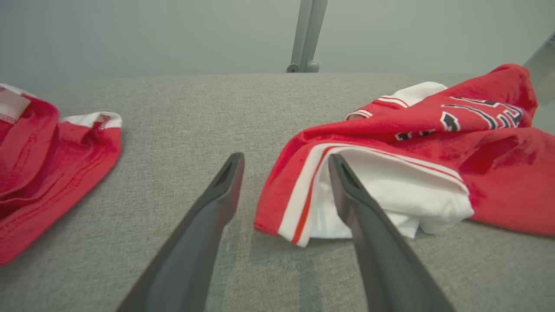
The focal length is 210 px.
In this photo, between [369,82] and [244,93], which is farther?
[369,82]

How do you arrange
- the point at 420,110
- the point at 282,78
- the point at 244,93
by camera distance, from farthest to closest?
the point at 282,78 > the point at 244,93 > the point at 420,110

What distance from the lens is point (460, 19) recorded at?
634 mm

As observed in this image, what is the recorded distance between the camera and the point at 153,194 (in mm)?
156

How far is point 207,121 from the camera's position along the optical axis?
217mm

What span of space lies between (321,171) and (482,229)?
16.8 cm

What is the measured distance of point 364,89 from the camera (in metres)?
0.312

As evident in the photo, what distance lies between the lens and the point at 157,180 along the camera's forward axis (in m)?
0.164

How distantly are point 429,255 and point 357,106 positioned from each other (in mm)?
180

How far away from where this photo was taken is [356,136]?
0.454 feet

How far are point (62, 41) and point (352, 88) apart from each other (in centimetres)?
60.4

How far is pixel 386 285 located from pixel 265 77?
30.1cm

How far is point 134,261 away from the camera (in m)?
0.126

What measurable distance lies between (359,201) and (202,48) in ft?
1.832

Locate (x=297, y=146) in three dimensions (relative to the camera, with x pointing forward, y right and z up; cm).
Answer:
(13.5, 1.2, 0.1)

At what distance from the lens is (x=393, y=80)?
0.355 m

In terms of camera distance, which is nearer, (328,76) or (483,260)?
(483,260)

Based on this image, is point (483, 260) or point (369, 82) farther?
point (369, 82)

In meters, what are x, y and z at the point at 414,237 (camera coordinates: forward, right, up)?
(0.158, 0.104, -0.069)

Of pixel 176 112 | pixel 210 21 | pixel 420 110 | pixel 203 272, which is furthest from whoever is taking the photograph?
pixel 210 21

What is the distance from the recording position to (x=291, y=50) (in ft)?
1.909

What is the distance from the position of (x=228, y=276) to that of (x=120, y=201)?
0.313ft

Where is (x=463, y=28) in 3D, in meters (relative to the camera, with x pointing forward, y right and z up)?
(0.658, 0.599, 0.386)
